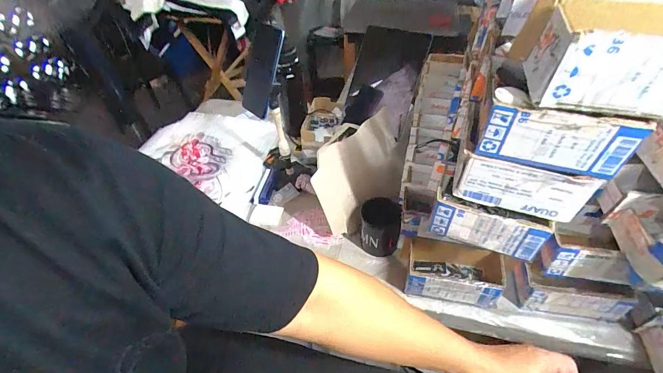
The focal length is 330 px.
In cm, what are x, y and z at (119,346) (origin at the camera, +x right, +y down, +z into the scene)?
(-13.6, 10.3, 21.4)

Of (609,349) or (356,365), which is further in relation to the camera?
(609,349)

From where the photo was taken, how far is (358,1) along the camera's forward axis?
2393 mm

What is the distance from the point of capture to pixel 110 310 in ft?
0.660

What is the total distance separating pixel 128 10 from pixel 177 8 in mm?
296

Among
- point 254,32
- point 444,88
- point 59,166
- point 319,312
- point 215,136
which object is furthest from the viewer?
point 254,32

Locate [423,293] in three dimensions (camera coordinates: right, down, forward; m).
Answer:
(0.167, 0.195, 0.605)

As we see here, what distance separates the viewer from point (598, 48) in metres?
0.288

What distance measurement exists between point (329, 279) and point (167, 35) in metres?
2.308

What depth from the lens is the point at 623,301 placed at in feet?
1.708

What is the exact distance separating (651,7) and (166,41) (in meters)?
2.395

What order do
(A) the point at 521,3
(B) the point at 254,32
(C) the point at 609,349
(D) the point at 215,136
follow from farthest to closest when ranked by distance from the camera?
1. (B) the point at 254,32
2. (D) the point at 215,136
3. (C) the point at 609,349
4. (A) the point at 521,3

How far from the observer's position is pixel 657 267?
42.0 cm

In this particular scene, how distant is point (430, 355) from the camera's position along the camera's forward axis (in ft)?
1.192

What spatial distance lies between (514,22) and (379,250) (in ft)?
1.556

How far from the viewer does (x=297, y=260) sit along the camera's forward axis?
32.4 cm

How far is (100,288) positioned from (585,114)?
43.7cm

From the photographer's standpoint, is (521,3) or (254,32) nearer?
(521,3)

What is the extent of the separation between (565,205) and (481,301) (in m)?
0.242

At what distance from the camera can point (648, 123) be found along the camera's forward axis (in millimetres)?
325

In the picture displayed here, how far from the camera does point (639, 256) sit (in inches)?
17.20

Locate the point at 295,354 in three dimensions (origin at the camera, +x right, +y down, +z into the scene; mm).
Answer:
(-49, 226, 448)

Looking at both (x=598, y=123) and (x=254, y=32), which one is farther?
(x=254, y=32)
